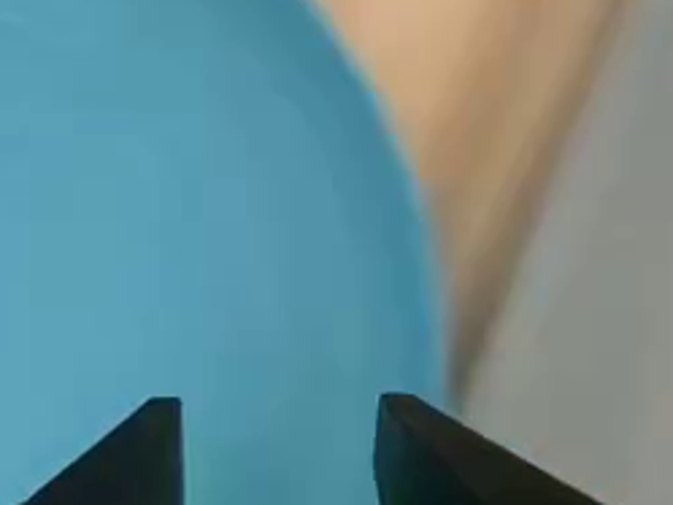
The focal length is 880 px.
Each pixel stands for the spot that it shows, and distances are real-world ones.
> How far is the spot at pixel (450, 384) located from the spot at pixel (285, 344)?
The segment joining the spot at pixel (450, 384) and the spot at pixel (285, 344) has a length of 4.2 centimetres.
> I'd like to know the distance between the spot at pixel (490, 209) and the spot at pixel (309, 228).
The 3D distance between the spot at pixel (490, 209) and the spot at pixel (309, 228) comes to 4.9 centimetres.
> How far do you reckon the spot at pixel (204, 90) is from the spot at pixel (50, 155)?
The spot at pixel (50, 155) lies at a distance from the spot at pixel (204, 90) of about 4.4 centimetres.
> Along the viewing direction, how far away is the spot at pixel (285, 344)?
In camera coordinates, the spot at pixel (285, 344) has a depth of 21.9 centimetres.
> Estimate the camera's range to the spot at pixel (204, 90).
Looking through the camera, the spot at pixel (204, 90) is about 22.8 centimetres away.
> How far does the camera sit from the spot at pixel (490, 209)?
The spot at pixel (490, 209) has a depth from the camera of 23.8 centimetres.
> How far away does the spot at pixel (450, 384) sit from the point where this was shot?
From the viewpoint of this photo, the spot at pixel (450, 384) is 22.3 centimetres away.
